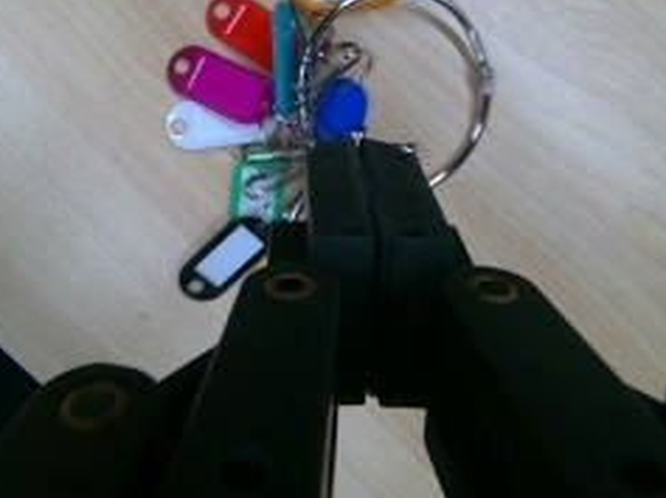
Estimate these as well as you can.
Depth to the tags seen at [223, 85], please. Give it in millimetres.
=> 258 mm.
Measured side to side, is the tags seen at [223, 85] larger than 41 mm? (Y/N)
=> N.
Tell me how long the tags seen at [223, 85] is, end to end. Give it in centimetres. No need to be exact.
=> 5 cm.
